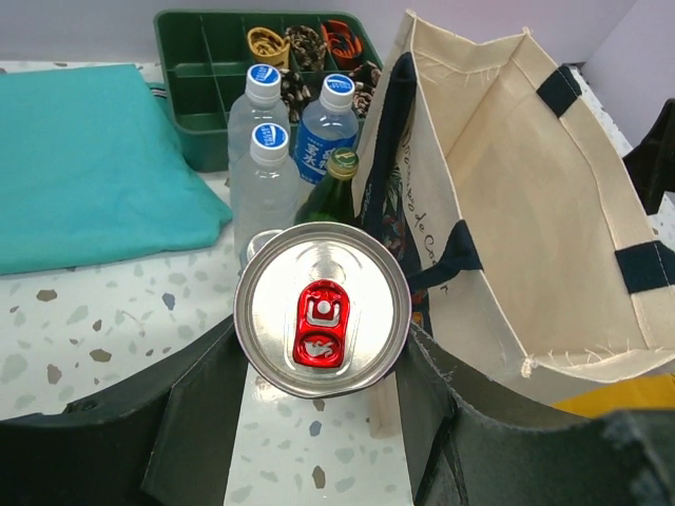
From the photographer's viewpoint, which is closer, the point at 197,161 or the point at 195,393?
the point at 195,393

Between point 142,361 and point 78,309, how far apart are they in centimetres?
9.1

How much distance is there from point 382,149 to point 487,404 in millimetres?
344

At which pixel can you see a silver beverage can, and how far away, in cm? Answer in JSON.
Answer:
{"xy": [322, 311], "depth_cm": 11.7}

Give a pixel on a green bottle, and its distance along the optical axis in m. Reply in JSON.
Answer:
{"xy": [335, 185], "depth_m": 0.384}

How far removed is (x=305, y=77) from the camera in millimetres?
586

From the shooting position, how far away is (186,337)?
1.454 feet

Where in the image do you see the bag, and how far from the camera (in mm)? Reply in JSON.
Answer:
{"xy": [527, 211], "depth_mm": 416}

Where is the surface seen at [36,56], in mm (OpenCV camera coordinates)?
(-456, -296, 602)

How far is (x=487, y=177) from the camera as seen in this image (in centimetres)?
46.9

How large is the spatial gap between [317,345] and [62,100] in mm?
575

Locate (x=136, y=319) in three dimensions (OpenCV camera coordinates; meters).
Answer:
(-0.224, 0.069, 0.440)

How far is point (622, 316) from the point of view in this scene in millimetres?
300

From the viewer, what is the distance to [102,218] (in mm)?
460

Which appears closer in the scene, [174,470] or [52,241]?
[174,470]

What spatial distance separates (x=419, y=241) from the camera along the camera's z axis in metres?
0.358

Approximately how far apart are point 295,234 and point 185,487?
0.227 ft

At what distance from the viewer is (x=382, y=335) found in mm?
119

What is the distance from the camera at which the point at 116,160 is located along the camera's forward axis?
1.639 ft

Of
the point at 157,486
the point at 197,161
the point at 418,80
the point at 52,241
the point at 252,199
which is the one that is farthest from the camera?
the point at 197,161
